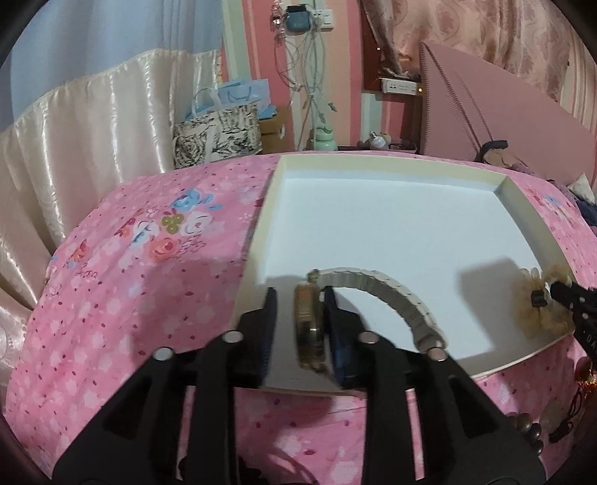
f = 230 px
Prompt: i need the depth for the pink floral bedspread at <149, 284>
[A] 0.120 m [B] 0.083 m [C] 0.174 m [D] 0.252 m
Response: [C] 0.174 m

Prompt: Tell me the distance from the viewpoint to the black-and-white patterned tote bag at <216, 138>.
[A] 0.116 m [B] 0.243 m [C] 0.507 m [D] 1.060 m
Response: [C] 0.507 m

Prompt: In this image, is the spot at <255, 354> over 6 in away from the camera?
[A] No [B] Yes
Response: [A] No

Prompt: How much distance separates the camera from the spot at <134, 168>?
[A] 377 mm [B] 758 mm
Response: [A] 377 mm

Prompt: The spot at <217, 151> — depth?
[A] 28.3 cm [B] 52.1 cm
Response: [B] 52.1 cm

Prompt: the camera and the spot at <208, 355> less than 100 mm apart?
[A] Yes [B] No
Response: [A] Yes

